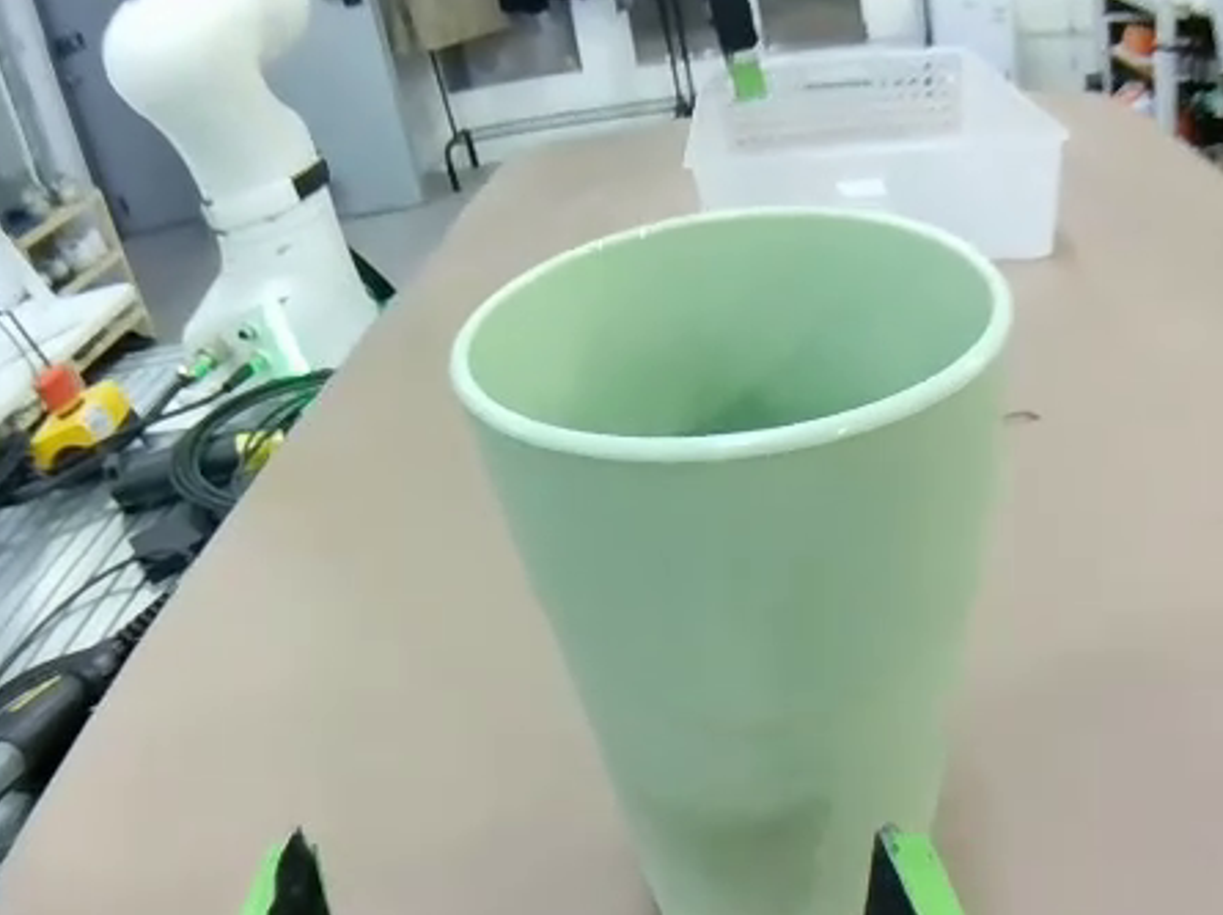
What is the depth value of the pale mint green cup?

The camera sees the pale mint green cup at a depth of 12 centimeters.

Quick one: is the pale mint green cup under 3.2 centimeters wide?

No.

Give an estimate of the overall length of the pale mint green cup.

The maximum extent of the pale mint green cup is roughly 13 centimeters.

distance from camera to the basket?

Looking through the camera, the basket is about 48 centimeters away.

